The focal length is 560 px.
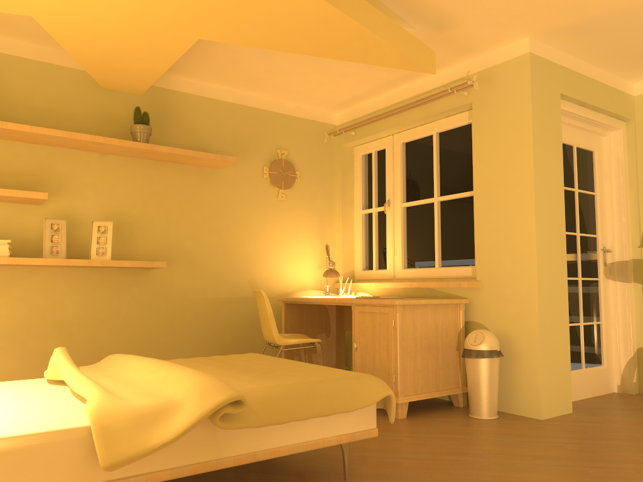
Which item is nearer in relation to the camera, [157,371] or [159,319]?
[157,371]

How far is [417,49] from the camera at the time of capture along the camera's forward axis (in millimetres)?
3366

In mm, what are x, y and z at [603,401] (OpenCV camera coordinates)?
(1982, 1129, 3919)

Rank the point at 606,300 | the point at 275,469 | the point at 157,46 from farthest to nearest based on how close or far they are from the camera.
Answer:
the point at 606,300
the point at 157,46
the point at 275,469

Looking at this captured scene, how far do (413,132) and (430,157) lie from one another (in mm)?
278

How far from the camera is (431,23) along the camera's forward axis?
3389 mm

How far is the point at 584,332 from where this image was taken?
4.10 m

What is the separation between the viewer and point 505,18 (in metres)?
3.33

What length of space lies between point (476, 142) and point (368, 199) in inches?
52.8

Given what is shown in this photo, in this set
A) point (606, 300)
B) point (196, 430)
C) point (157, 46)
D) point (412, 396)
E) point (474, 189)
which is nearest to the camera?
point (196, 430)

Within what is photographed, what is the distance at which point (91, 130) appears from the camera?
152 inches

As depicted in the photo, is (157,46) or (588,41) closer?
(157,46)

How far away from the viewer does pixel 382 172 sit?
486 cm

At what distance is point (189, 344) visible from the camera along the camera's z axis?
418 centimetres

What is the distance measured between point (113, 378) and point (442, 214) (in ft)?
9.11

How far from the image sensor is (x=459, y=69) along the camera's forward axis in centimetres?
402

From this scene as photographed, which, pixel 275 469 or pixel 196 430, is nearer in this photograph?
pixel 196 430

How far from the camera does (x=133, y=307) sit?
3949 mm

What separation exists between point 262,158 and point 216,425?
3.14 m

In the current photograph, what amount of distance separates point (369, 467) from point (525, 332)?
5.00 ft

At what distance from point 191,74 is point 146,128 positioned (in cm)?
65

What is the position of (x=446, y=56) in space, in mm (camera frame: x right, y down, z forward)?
(867, -1282, 3874)

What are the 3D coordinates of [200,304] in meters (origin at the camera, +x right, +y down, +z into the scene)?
(-0.92, 0.48, 4.25)
